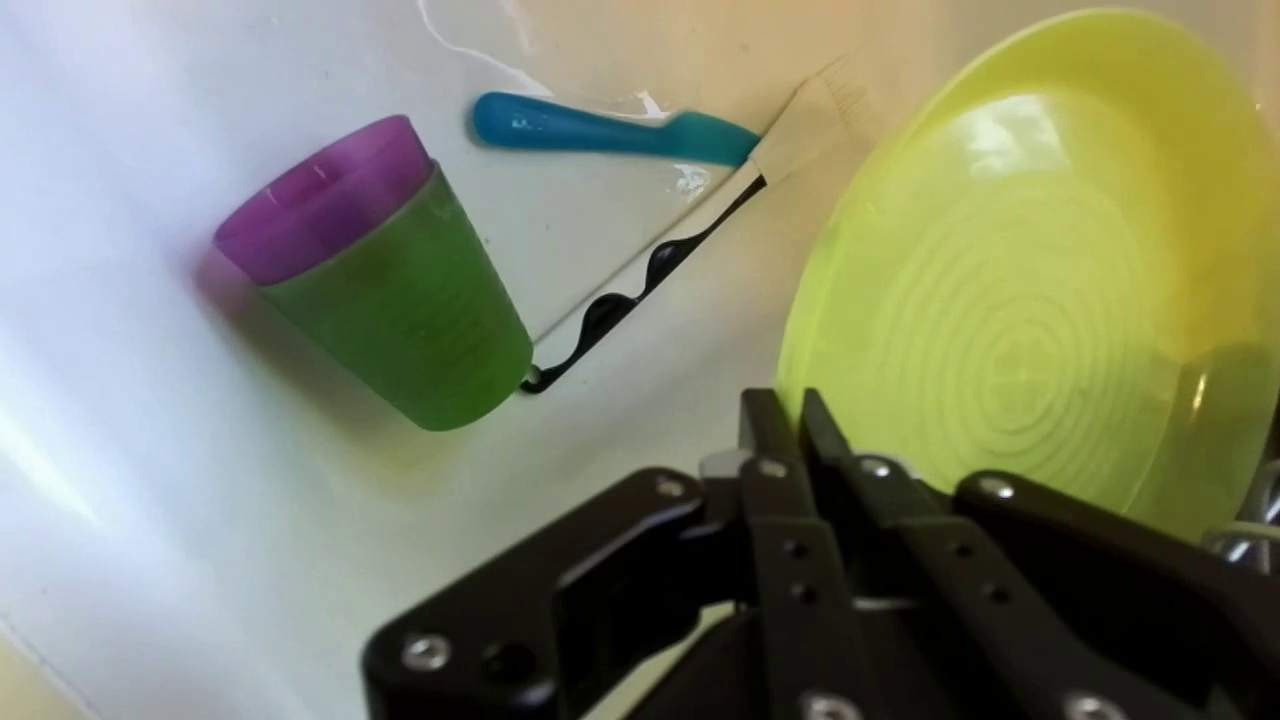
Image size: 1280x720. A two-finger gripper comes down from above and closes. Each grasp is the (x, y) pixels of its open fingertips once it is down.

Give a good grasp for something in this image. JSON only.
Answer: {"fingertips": [[302, 371], [494, 221]]}

